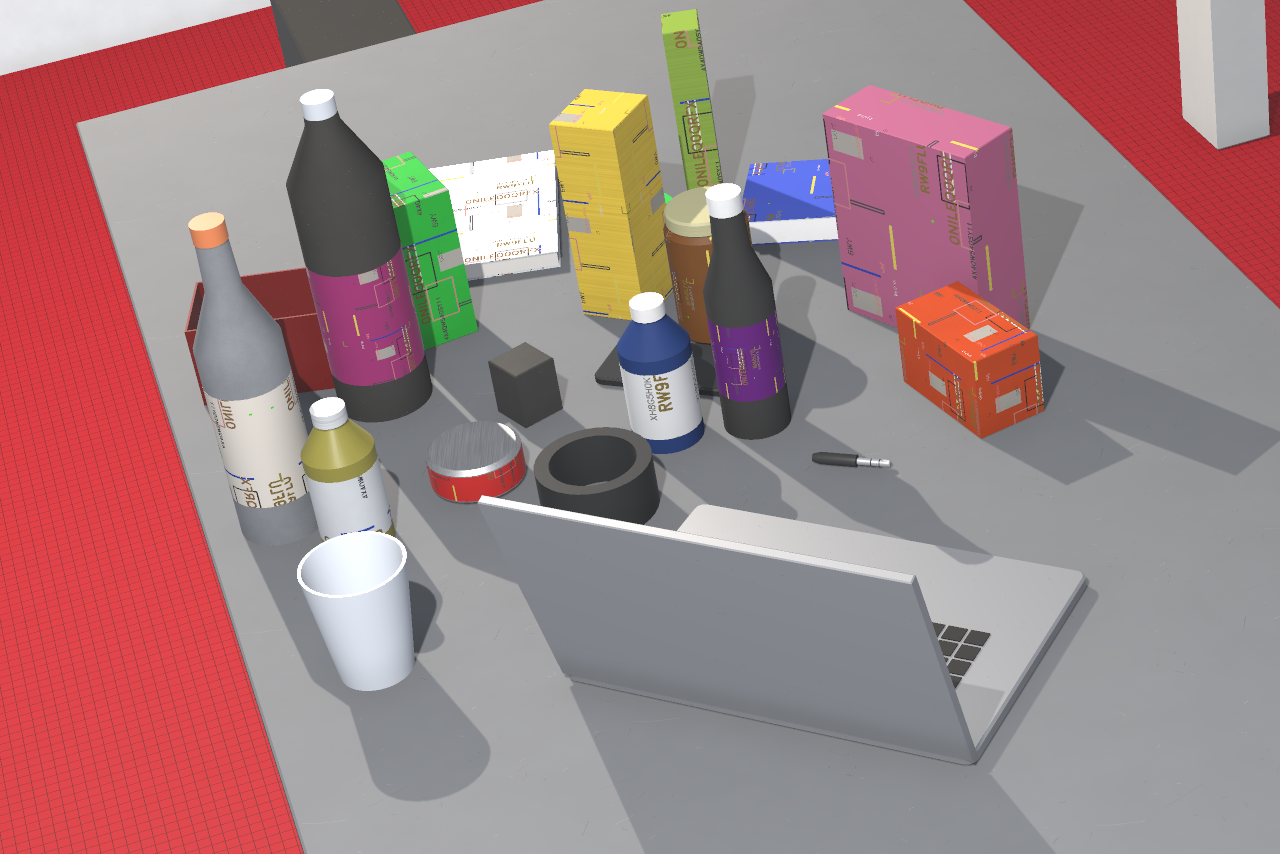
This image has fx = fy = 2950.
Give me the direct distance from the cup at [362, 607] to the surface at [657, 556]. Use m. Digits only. 0.29
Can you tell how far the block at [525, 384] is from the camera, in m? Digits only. 2.63
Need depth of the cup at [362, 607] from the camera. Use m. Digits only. 2.30
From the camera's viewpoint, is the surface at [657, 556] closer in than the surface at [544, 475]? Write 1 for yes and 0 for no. 1
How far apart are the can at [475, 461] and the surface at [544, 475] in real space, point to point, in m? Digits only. 0.09
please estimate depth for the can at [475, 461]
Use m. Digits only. 2.55
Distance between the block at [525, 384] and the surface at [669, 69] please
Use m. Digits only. 0.39
